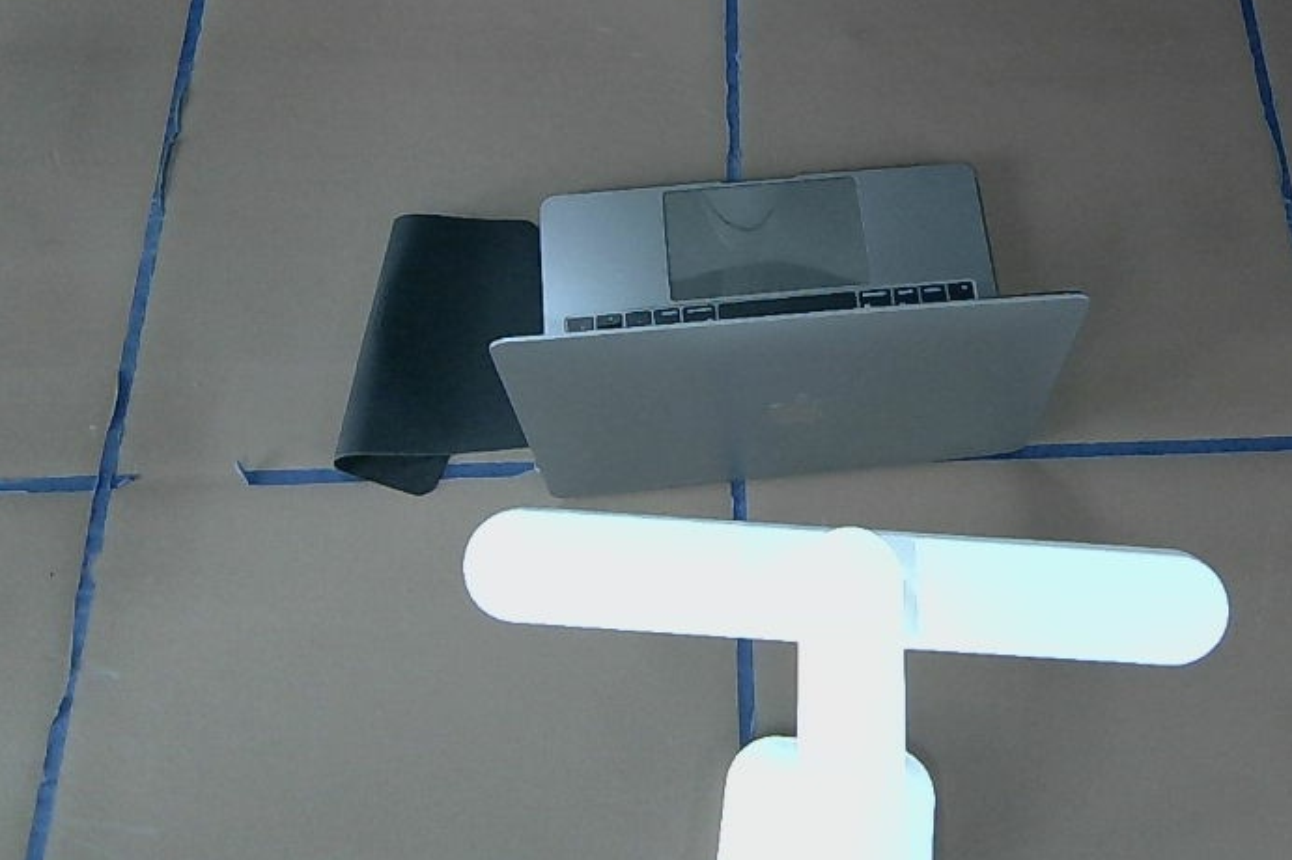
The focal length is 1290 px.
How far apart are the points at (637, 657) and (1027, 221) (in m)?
0.40
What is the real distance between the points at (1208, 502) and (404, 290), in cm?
54.6
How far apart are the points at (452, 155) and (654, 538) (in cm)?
53.1
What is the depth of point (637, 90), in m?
0.95
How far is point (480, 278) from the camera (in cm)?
87.3
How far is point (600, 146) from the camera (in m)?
0.93
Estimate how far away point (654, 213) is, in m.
0.90
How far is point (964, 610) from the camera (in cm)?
46.6
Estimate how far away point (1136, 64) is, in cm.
97.4
